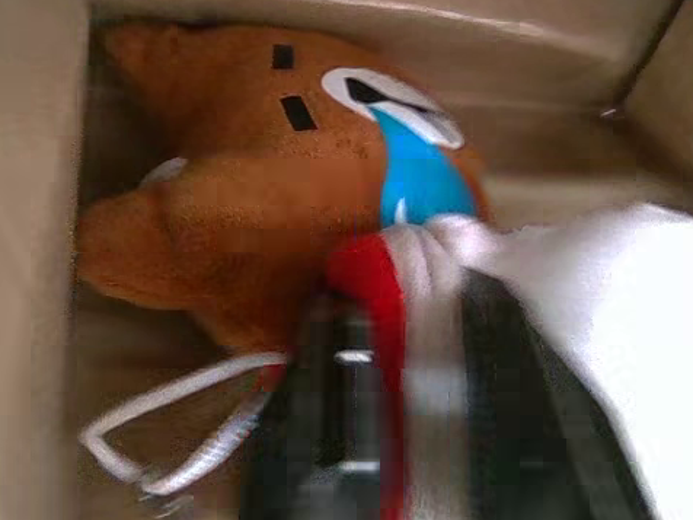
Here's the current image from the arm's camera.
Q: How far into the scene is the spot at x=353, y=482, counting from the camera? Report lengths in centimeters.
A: About 6.8 centimeters.
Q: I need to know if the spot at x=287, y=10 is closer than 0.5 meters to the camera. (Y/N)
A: Y
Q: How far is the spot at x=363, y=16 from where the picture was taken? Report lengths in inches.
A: Close to 7.8 inches.
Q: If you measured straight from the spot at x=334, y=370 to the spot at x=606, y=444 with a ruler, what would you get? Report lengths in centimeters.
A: 3.5 centimeters
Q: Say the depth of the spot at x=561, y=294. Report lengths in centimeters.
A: Maybe 9.9 centimeters.
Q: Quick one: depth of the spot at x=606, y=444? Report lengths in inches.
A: About 2.7 inches.
